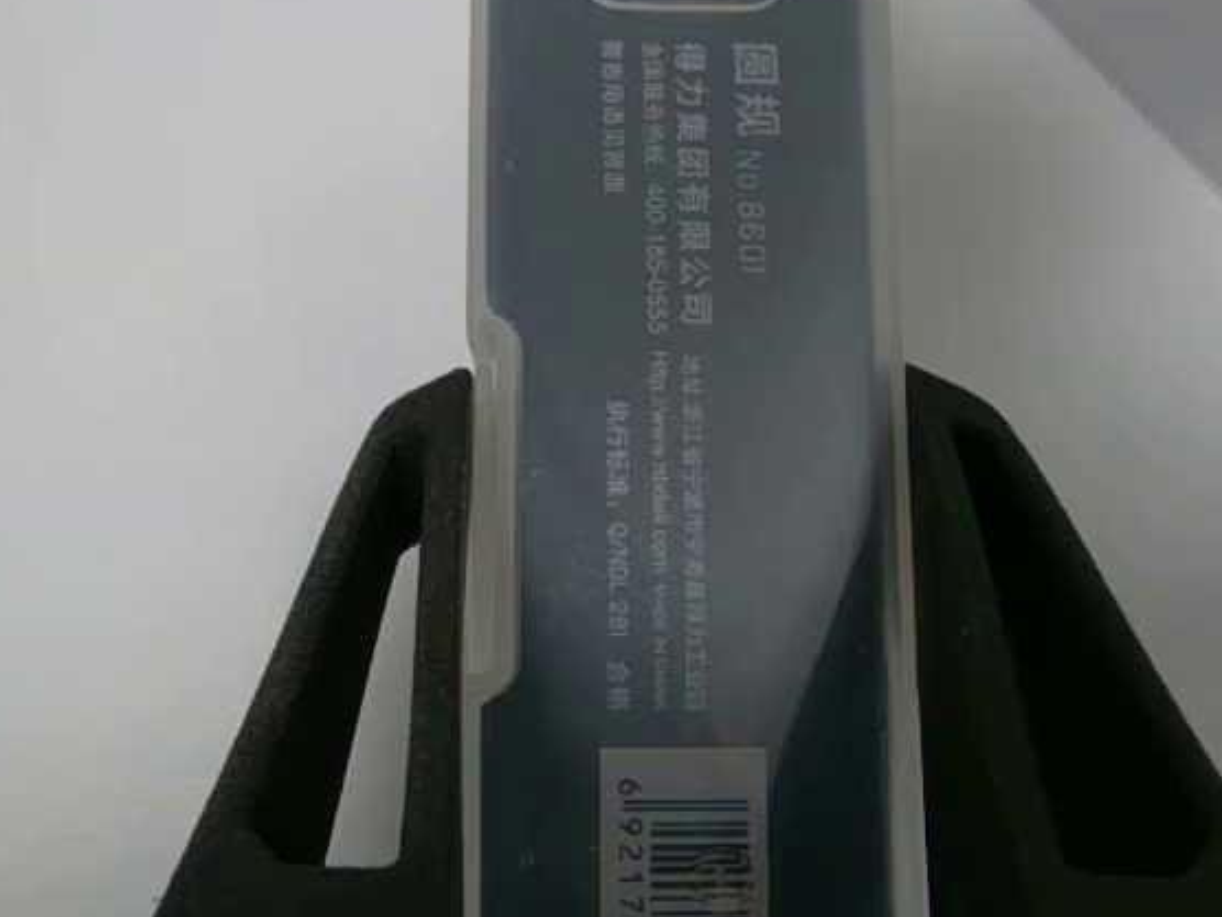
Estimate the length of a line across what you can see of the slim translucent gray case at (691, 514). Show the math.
Real span ≈ 3.7 cm
Edge pixels: (474, 525), (904, 504)
Apparent span = sqrt((904 - 474)^2 + (525 - 504)^2) = 431 px
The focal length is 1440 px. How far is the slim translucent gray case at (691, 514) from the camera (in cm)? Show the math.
Distance from the camera = focal length * real span / apparent span = 1440 * 3.7 / 431 = 12.4 cm
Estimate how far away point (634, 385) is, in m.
0.12
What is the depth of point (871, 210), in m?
0.13
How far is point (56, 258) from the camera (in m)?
0.19
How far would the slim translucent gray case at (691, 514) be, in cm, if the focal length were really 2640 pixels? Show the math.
Distance from the camera = focal length * real span / apparent span = 2640 * 3.7 / 431 = 22.7 cm
